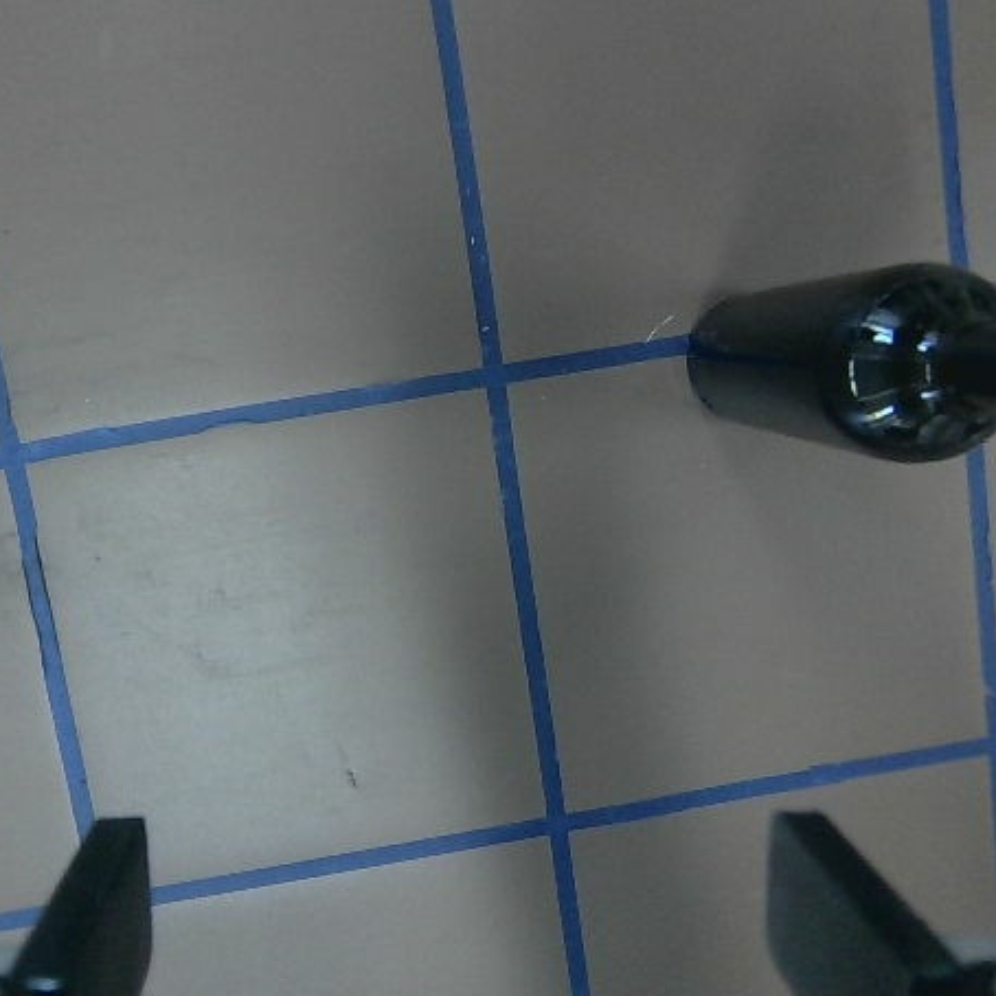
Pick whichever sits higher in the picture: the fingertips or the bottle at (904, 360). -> The bottle at (904, 360)
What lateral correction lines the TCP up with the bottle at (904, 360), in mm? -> Right: 168 mm
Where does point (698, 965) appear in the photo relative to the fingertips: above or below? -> Below
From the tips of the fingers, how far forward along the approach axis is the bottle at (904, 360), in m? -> Roughly 0.192 m
